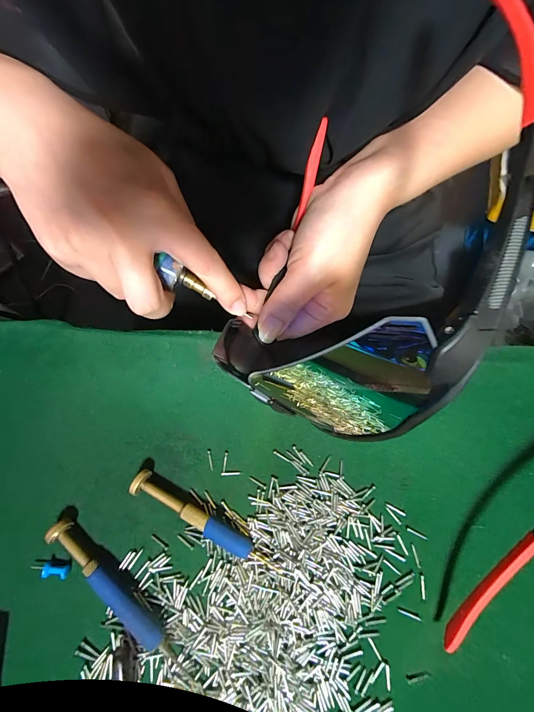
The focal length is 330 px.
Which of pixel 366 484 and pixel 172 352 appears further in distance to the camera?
pixel 172 352

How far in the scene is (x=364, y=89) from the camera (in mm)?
177

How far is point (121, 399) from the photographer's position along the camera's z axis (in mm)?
222

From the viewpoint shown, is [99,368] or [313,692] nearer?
[313,692]

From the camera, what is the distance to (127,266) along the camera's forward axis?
0.547ft

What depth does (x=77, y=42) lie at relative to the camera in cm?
16.3

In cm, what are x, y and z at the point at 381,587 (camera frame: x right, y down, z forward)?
(6.5, 13.1, 18.7)

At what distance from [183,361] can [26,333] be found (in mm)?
117

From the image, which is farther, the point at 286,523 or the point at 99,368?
the point at 99,368

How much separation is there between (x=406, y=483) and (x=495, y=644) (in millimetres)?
89

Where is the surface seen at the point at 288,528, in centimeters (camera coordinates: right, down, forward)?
(1.3, 10.2, 19.6)

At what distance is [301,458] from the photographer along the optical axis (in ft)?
0.684

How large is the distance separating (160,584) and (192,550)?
25 millimetres

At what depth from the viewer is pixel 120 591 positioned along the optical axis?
0.595 ft

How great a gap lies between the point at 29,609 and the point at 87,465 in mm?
82

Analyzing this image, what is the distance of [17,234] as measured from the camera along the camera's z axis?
1.124 m

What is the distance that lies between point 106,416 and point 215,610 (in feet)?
0.437

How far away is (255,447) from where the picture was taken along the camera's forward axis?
21.3cm

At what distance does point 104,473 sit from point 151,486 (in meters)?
0.037

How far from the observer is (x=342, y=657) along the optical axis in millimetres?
178

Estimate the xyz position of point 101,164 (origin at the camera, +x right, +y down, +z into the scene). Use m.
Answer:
(-0.080, -0.093, 0.160)
